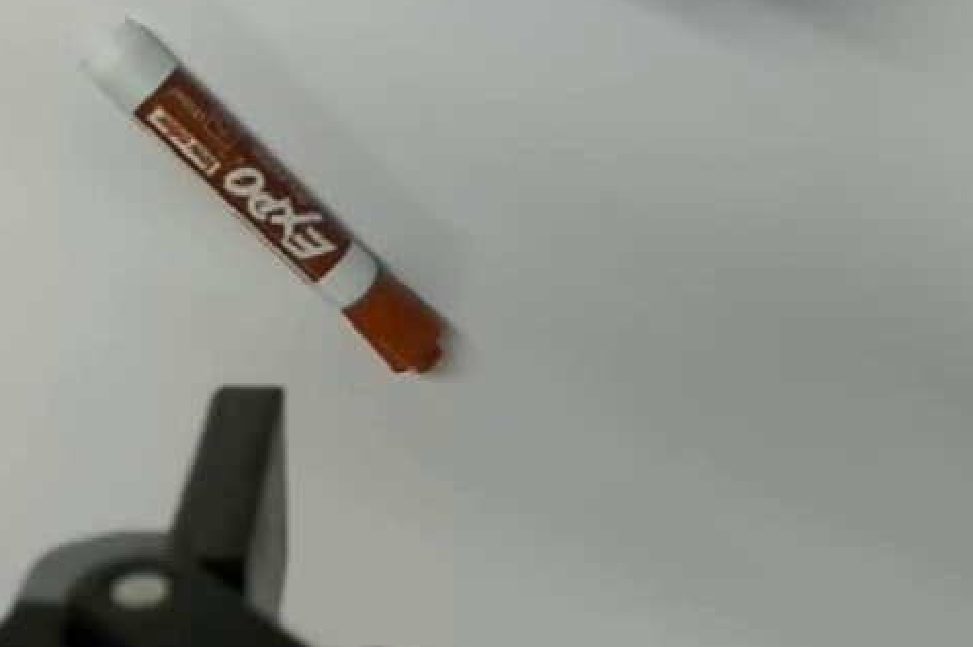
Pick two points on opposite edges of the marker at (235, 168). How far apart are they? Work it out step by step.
True size: about 12.1 cm
Edges: (101, 36), (433, 365)
Size in the image = sqrt((433 - 101)^2 + (365 - 36)^2) = 467 px
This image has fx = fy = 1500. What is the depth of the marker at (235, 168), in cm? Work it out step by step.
Depth = focal length * true size / size in the image = 1500 * 12.1 / 467 = 38.9 cm
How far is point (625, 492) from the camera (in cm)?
42.8
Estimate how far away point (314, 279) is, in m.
0.39
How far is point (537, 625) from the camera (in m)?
0.45
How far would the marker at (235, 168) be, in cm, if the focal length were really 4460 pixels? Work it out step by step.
Depth = focal length * true size / size in the image = 4460 * 12.1 / 467 = 115.6 cm
